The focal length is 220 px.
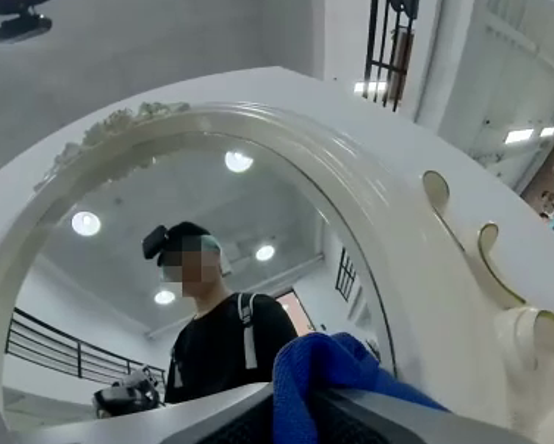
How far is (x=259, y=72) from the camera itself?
2.451 ft

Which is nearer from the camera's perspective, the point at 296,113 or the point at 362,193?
the point at 362,193

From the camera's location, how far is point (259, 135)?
274 millimetres

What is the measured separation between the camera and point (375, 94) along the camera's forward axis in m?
2.754

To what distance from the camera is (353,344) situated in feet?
0.313

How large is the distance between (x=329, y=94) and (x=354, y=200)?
396 mm

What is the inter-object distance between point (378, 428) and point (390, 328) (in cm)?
7.5

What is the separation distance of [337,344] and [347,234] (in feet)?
0.319

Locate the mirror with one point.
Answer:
(165,258)

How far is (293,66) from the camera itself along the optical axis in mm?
3654

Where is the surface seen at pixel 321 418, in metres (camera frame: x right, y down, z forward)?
(0.017, 0.080, 0.068)

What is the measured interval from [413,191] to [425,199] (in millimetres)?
10

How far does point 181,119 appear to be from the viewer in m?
0.340

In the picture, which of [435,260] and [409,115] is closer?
[435,260]

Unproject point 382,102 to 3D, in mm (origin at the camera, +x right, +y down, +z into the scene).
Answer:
(1351, -1647, 2710)

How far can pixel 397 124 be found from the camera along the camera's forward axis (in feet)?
1.111

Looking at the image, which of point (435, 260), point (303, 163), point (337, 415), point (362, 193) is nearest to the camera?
point (337, 415)

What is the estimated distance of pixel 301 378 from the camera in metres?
0.083
